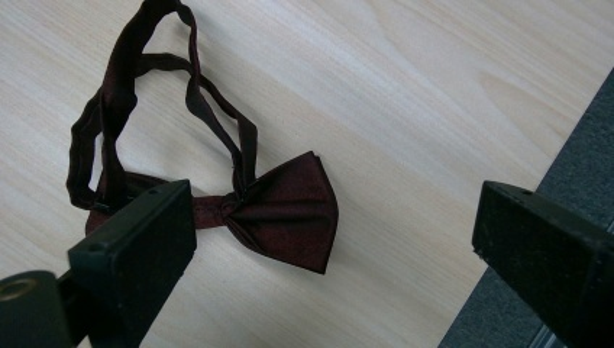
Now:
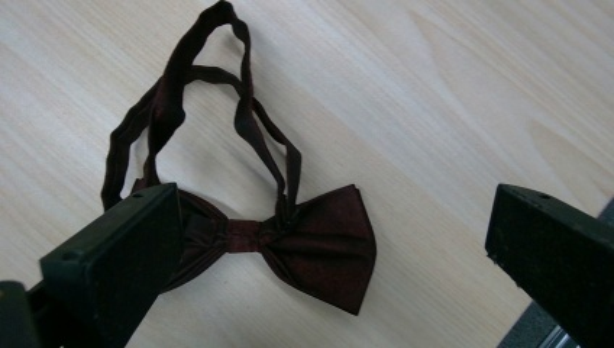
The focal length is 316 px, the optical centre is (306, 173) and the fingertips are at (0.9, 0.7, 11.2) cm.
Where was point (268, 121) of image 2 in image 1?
[222, 100]
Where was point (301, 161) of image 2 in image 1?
[258, 135]
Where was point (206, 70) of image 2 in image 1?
[157, 57]
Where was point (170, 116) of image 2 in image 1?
[120, 101]
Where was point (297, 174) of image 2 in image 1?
[254, 147]
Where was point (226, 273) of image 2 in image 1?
[199, 250]
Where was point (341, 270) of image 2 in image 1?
[304, 233]
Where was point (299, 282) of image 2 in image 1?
[264, 248]
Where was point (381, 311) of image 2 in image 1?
[348, 268]
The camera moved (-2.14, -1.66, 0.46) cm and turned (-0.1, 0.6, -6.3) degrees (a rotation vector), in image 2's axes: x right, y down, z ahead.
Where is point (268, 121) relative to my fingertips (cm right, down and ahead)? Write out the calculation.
In image 1: (222, 100)
Lens distortion: small
Corrected for the turn = (222, 100) rotated by (0.1, -0.6, 6.3) degrees = (227, 90)
Parallax in x = 227 - 268 = -41 px
Pixels from centre = 227 - 306 = -79 px
Depth = (focal length * move right - pixels from centre * move ahead) / parallax = (316 * (-2.14) - (-79) * 0.46) / (-41) = (-676.24 - (-36.34)) / (-41) = -639.9 / (-41) = 15.6 cm
Right of the camera = (x - centre x) * depth / focal length = (268 - 306) * 15.6 / 316 = -1.9 cm
Down from the camera = (y - centre y) * depth / focal length = (121 - 173) * 15.6 / 316 = -2.6 cm
Offset = (right, down, depth) - fingertips = (-1.9, -2.6, 15.6) - (0.9, 0.7, 11.2) = (-2.8, -3.3, 4.4) cm
Between the fingers? no
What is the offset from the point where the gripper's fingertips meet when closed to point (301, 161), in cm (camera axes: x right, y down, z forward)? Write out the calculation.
In image 1: (258, 135)
Lens distortion: small
Corrected for the turn = (258, 135) rotated by (0.1, -0.6, 6.3) degrees = (259, 129)
Parallax in x = 259 - 301 = -42 px
Pixels from centre = 259 - 306 = -47 px
Depth = (focal length * move right - pixels from centre * move ahead) / parallax = (316 * (-2.14) - (-47) * 0.46) / (-42) = (-676.24 - (-21.62)) / (-42) = -654.62 / (-42) = 15.6 cm
Right of the camera = (x - centre x) * depth / focal length = (301 - 306) * 15.6 / 316 = -0.2 cm
Down from the camera = (y - centre y) * depth / focal length = (161 - 173) * 15.6 / 316 = -0.6 cm
Offset = (right, down, depth) - fingertips = (-0.2, -0.6, 15.6) - (0.9, 0.7, 11.2) = (-1.1, -1.3, 4.4) cm
Between the fingers? no
